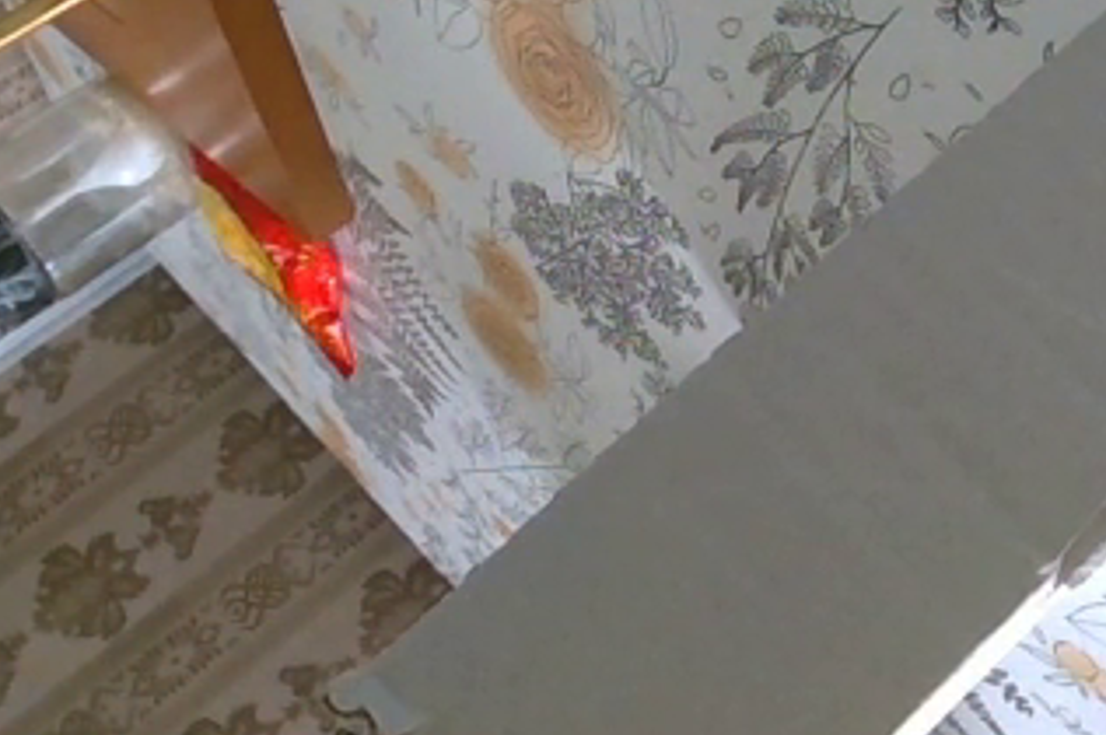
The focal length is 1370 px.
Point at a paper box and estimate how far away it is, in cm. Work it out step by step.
Pixel: (694, 663)
Edges: (805, 276), (1087, 558)
Size in pixels = √((1087 - 805)² + (558 - 276)²) = 399 px
Physical size ≈ 2.8 cm
Distance = focal length · physical size / size in pixels = 1370 · 2.8 / 399 = 9.6 cm
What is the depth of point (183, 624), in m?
0.827
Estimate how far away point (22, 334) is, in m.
0.877
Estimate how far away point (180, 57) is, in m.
0.439
